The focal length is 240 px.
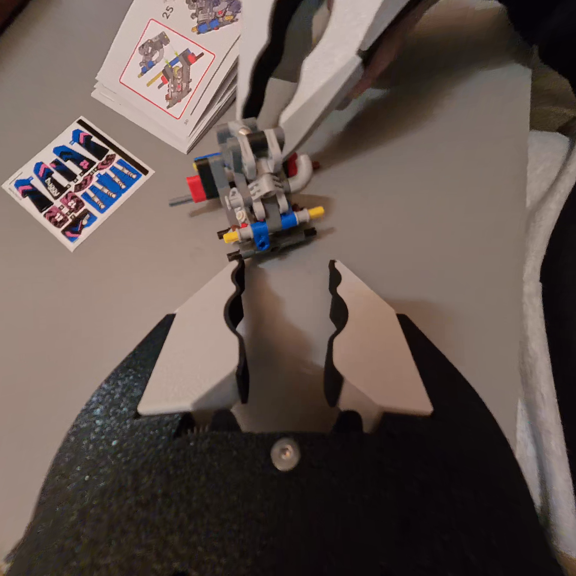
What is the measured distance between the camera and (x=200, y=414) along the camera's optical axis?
6.3 cm

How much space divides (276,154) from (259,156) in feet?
0.03

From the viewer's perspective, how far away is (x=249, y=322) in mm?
149

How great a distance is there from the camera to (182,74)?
0.587 ft

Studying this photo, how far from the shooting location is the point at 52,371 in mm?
147

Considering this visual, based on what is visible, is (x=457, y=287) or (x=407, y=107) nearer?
(x=457, y=287)

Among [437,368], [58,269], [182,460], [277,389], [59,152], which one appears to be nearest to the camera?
[182,460]

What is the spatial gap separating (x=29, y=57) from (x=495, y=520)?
392mm

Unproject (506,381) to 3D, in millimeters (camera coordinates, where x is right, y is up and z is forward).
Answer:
(121, -52, 133)

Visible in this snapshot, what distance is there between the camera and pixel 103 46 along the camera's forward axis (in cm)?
20.7

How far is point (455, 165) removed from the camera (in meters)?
0.17

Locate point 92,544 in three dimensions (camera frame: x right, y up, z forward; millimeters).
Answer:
(-32, -41, 39)

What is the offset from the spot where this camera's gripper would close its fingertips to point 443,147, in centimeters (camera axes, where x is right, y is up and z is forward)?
(10.9, 8.4, 1.7)

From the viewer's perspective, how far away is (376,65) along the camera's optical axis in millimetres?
132

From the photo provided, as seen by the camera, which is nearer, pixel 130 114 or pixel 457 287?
pixel 457 287

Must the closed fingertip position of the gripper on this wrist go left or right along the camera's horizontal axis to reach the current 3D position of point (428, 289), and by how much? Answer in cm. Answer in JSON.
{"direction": "right", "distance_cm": 8.6}

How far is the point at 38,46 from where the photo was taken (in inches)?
8.31

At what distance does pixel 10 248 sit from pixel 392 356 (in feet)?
0.81

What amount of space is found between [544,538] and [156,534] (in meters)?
0.07

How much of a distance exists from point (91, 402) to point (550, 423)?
26.7cm

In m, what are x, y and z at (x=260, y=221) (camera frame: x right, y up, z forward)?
(-0.015, 0.036, 0.131)

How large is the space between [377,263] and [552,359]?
147 mm

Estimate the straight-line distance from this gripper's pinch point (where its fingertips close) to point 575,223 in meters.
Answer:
0.22

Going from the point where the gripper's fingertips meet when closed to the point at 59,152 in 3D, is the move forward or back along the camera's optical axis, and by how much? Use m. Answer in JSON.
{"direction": "forward", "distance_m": 0.032}

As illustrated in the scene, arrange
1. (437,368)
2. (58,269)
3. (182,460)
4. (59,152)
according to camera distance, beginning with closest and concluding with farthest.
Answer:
(182,460) < (437,368) < (58,269) < (59,152)

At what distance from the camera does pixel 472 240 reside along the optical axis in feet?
0.50

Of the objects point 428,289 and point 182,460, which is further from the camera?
point 428,289
